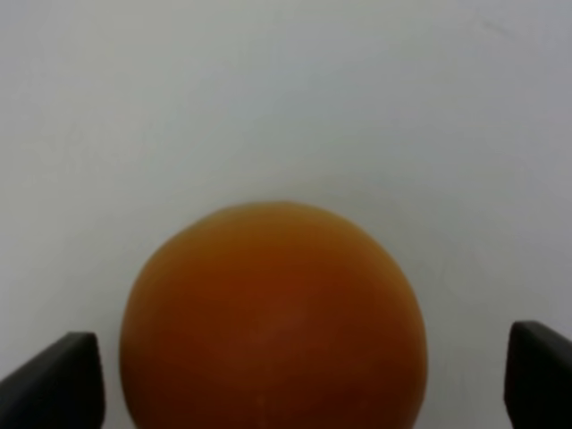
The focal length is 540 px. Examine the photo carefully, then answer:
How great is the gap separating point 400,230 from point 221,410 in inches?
2.75

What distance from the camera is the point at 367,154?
0.463ft

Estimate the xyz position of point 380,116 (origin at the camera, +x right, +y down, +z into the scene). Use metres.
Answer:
(0.024, -0.026, 0.139)

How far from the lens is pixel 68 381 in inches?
4.08

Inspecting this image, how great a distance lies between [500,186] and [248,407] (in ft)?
0.30

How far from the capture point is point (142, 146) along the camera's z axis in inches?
5.28

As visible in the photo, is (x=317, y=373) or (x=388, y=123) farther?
(x=388, y=123)

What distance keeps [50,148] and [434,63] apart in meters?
0.10

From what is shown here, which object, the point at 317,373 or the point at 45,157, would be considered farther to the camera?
the point at 45,157

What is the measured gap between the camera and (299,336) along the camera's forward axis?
10.8 cm

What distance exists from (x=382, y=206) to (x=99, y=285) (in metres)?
0.08

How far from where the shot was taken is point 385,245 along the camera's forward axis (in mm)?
149

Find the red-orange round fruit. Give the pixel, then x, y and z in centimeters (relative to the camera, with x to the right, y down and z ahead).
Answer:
(273, 313), at (-0.2, 1.9, 10.8)

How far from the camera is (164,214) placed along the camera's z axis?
139mm

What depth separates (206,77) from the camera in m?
0.13

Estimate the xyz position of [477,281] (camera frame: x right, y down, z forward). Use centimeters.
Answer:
(5.5, 1.8, 15.5)

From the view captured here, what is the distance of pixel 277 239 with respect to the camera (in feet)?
0.38
